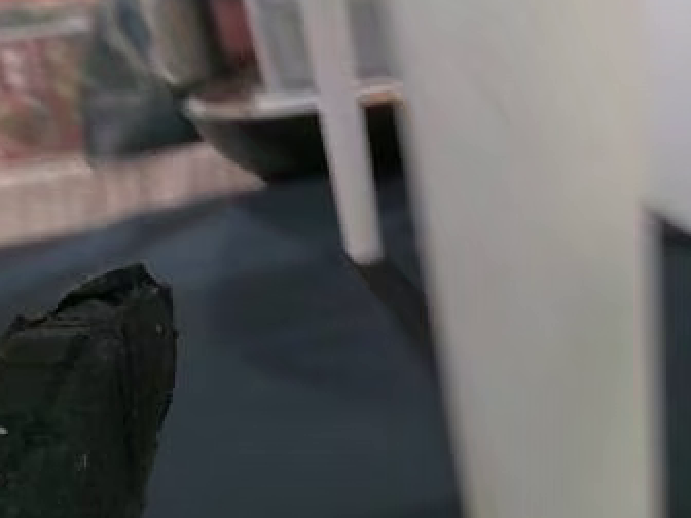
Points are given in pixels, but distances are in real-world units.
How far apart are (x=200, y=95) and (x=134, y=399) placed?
34.06 inches

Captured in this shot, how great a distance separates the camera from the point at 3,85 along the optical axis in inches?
42.18

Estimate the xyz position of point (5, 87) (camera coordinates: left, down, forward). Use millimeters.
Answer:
(437, -221, 1072)

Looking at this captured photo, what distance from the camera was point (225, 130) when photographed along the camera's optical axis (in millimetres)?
828

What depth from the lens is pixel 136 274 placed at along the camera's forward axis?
0.103m

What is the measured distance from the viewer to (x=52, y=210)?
1.104 meters

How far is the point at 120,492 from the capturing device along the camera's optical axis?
86 millimetres

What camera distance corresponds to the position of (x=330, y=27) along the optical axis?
0.546m

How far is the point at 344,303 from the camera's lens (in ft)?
1.722

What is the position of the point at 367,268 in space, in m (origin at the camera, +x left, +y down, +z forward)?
(-0.015, 0.006, 0.573)

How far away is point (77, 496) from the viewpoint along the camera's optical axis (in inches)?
2.97

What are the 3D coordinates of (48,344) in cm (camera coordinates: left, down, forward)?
(2.9, 0.8, 8.2)

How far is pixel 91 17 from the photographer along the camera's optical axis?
3.404 ft
